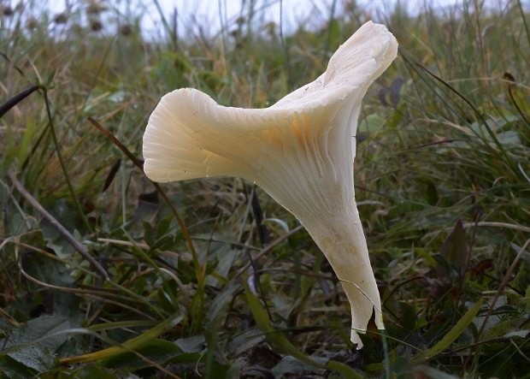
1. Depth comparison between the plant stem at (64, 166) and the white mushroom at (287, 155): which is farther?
The plant stem
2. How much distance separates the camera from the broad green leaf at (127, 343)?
Approximately 0.162 m
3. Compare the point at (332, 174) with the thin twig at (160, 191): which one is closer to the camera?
The point at (332, 174)
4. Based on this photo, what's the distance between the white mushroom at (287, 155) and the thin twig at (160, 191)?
Approximately 0.039 m
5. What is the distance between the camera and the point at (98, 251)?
Approximately 0.193 m
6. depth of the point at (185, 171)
Approximately 0.164 m
